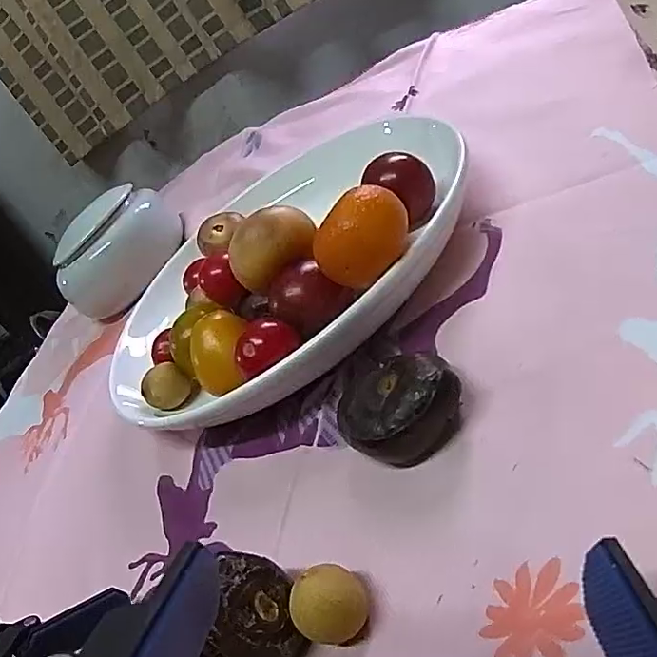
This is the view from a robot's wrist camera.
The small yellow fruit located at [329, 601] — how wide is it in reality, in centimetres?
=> The small yellow fruit located at [329, 601] has a width of 2.5 cm.
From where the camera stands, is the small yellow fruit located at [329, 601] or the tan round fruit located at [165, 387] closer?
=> In the depth comparison of the small yellow fruit located at [329, 601] and the tan round fruit located at [165, 387], the closer one is the small yellow fruit.
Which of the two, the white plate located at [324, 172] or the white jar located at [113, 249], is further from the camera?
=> Between the white jar located at [113, 249] and the white plate located at [324, 172], the one that lies farther from the camera is the white jar.
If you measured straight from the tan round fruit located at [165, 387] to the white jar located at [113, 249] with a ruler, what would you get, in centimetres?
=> Between the tan round fruit located at [165, 387] and the white jar located at [113, 249], the distance is 24.8 cm.
